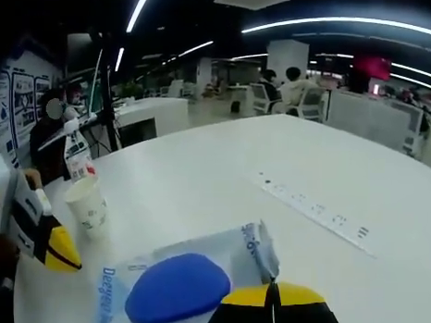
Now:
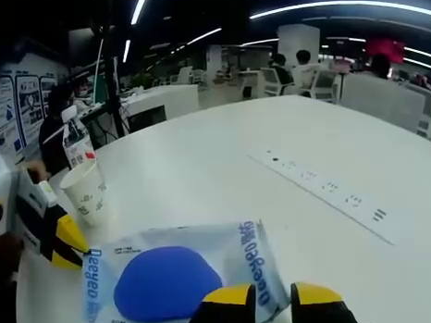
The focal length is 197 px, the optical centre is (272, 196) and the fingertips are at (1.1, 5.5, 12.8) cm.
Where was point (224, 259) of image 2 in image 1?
[230, 260]
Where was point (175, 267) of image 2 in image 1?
[186, 271]
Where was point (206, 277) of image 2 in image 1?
[216, 278]
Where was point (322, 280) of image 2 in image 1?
[305, 283]
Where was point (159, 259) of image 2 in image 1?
[172, 266]
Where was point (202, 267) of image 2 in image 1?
[212, 269]
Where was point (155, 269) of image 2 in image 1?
[168, 276]
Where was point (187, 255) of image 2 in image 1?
[197, 260]
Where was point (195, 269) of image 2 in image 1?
[206, 272]
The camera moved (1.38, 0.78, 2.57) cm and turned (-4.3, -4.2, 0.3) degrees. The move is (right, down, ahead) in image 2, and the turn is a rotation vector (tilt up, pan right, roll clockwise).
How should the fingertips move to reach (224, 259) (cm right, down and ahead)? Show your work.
Match in image 1: (230, 260)
Lens distortion: small
With the camera's turn undone = (230, 260) rotated by (4.3, 4.2, -0.3) degrees = (246, 243)
Parallax in x = 246 - 224 = 22 px
Pixels from centre = 246 - 272 = -26 px
Depth = (focal length · move right - pixels from centre · move ahead) / parallax = (197 · 1.38 - (-26) · 2.57) / 22 = (271.86 - (-66.82)) / 22 = 338.68 / 22 = 15.4 cm
Right of the camera ≈ -4.0 cm
Down from the camera ≈ 5.2 cm
From the fingertips = (right, down, depth) - fingertips = (-4.0, 5.2, 15.4) - (1.1, 5.5, 12.8) = (-5.1, -0.3, 2.6) cm
Between the fingers? no
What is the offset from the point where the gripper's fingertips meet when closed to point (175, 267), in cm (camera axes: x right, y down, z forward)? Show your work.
Match in image 1: (186, 271)
Lens distortion: large, but it has little effect on this depth
With the camera's turn undone = (186, 271) rotated by (4.3, 4.2, -0.3) degrees = (205, 253)
Parallax in x = 205 - 175 = 30 px
Pixels from centre = 205 - 272 = -67 px
Depth = (focal length · move right - pixels from centre · move ahead) / parallax = (197 · 1.38 - (-67) · 2.57) / 30 = (271.86 - (-172.19)) / 30 = 444.05 / 30 = 14.8 cm
Right of the camera ≈ -8.5 cm
Down from the camera ≈ 6.1 cm
From the fingertips = (right, down, depth) - fingertips = (-8.5, 6.1, 14.8) - (1.1, 5.5, 12.8) = (-9.6, 0.6, 2.0) cm
Between the fingers? no
